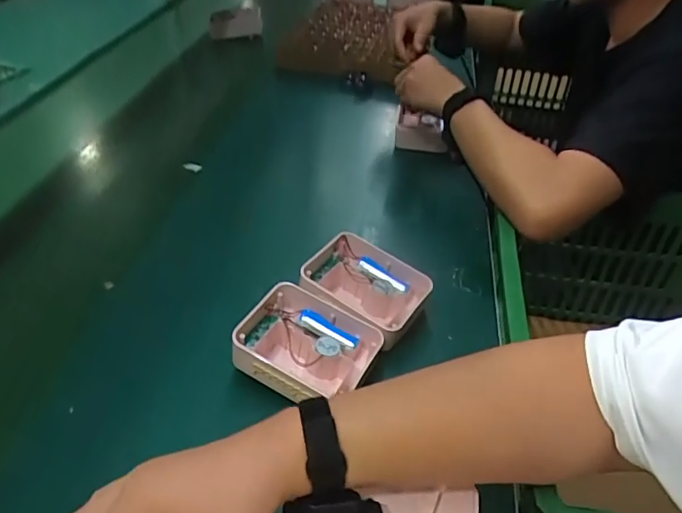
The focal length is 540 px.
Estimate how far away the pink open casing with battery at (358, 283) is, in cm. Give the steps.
Endpoints: (318, 251), (412, 322)
True size ≈ 13.4 cm
Size in pixels = √((412 − 318)² + (322 − 251)²) = 118 px
Distance from the camera = focal length × true size ÷ size in pixels = 540 × 13.4 ÷ 118 = 61.3 cm
